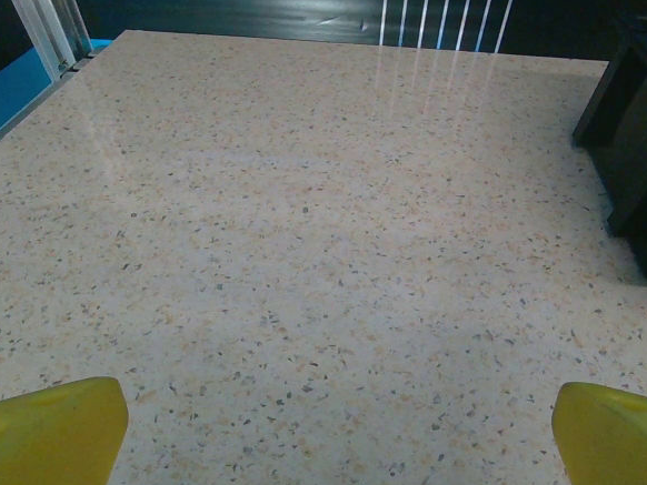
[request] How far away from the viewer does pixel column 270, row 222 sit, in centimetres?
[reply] around 24.8 centimetres
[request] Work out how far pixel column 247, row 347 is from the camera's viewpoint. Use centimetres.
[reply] around 19.3 centimetres
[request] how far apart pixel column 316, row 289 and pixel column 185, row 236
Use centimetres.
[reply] around 8.1 centimetres
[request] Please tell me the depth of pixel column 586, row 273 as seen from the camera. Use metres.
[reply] around 0.223 metres
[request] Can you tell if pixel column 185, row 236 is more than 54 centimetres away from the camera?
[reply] no
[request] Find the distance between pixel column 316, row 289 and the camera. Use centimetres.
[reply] around 21.6 centimetres
